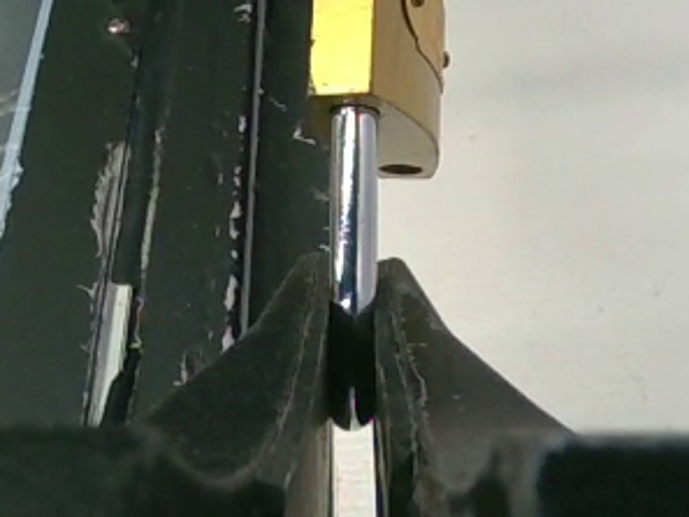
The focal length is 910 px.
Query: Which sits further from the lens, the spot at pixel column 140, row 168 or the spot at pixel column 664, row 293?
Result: The spot at pixel column 140, row 168.
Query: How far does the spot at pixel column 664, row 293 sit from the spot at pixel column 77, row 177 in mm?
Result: 279 millimetres.
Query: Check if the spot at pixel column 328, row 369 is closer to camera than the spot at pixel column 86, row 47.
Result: Yep.
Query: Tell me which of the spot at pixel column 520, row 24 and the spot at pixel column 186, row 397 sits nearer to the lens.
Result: The spot at pixel column 186, row 397.
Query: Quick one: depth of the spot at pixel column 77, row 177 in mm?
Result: 449 millimetres.
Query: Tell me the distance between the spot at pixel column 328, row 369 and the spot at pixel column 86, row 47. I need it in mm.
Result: 421 millimetres.
